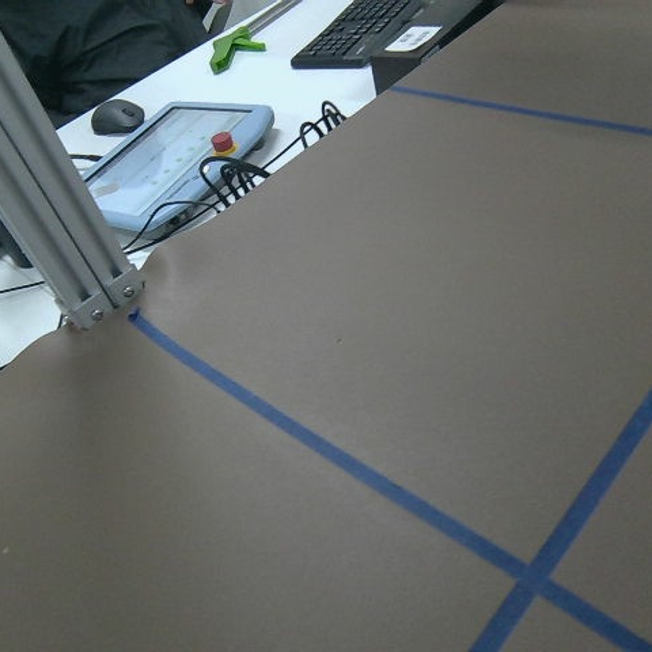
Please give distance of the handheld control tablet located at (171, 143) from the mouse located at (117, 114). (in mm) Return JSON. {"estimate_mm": 181}
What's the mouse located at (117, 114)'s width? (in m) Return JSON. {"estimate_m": 0.088}
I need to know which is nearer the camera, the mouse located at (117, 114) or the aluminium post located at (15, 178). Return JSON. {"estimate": "aluminium post"}
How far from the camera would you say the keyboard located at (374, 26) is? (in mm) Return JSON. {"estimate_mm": 1036}
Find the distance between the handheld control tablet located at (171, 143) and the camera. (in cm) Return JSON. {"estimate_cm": 88.3}
